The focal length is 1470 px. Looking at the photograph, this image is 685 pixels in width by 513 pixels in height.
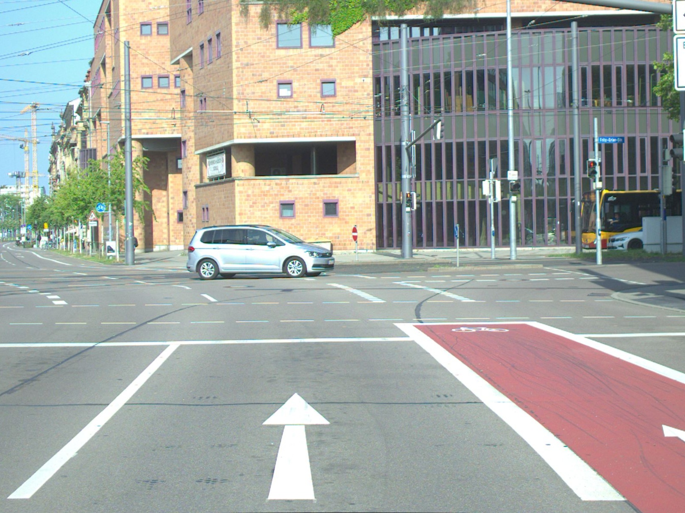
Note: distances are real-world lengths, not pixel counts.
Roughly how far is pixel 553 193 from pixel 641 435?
6839 centimetres

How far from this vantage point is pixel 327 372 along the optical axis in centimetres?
1505

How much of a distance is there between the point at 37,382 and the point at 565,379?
5070mm

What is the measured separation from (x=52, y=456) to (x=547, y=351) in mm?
8542

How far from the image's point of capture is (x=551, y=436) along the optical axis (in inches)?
414

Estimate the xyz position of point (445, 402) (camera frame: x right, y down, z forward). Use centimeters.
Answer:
(87, 123, 1241)

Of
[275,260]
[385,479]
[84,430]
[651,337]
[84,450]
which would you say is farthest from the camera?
[275,260]

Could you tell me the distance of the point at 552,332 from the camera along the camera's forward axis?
796 inches

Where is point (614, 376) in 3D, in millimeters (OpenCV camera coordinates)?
(2669, 1175, 14400)

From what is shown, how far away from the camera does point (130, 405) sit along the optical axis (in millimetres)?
12259

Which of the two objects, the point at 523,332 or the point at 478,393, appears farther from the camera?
the point at 523,332

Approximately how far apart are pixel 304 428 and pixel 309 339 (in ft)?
27.2

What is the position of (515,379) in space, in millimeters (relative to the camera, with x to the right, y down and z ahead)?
(1665, 1181, 14162)

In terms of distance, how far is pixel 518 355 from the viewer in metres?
16.6

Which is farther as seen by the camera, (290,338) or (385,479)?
(290,338)

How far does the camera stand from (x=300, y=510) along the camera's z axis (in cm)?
785

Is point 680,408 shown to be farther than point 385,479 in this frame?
Yes

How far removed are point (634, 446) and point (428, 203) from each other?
63.5 metres

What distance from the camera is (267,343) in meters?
18.6

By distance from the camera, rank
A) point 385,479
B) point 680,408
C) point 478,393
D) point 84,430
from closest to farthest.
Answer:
1. point 385,479
2. point 84,430
3. point 680,408
4. point 478,393

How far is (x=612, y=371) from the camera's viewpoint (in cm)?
1491

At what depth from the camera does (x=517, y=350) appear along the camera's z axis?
56.6 ft

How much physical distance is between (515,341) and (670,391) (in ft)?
18.3
